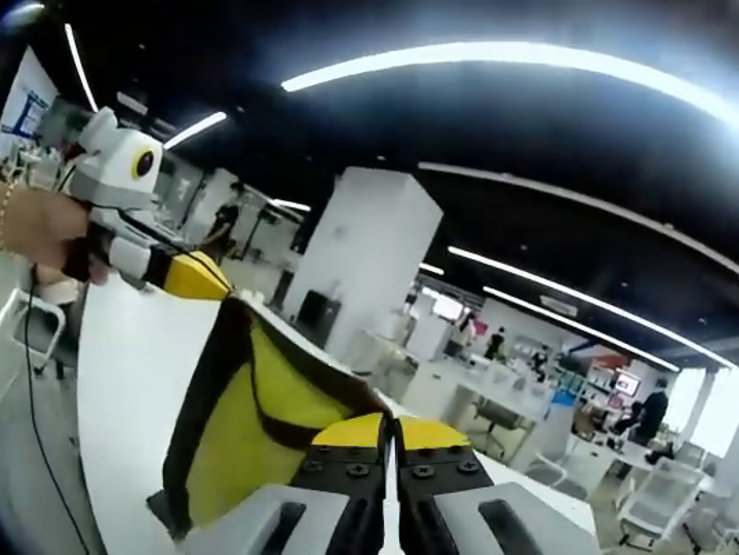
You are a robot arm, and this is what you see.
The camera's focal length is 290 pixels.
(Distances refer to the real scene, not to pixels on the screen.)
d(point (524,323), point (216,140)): 712.7cm
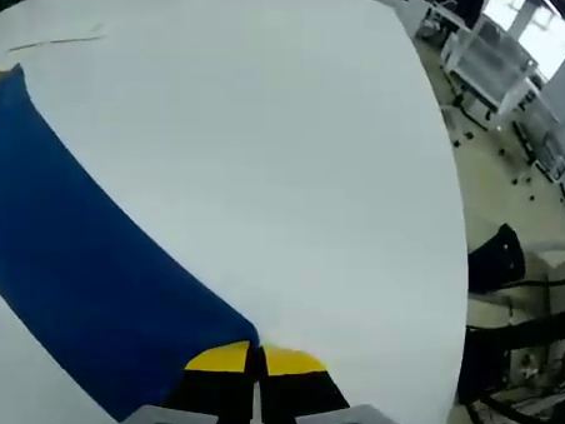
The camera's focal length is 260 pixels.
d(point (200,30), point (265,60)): 11.2cm
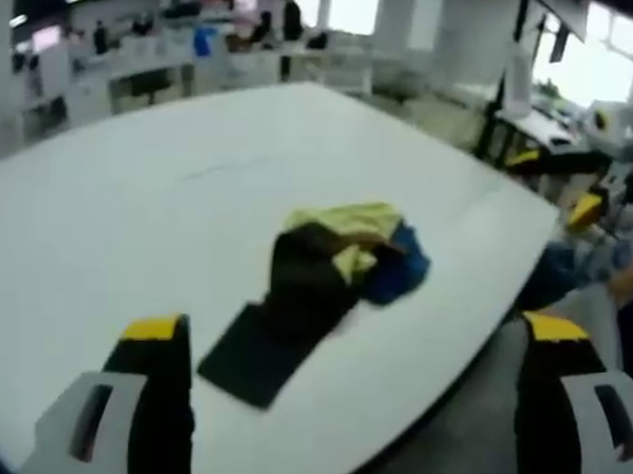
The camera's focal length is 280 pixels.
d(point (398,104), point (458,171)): 315.9cm
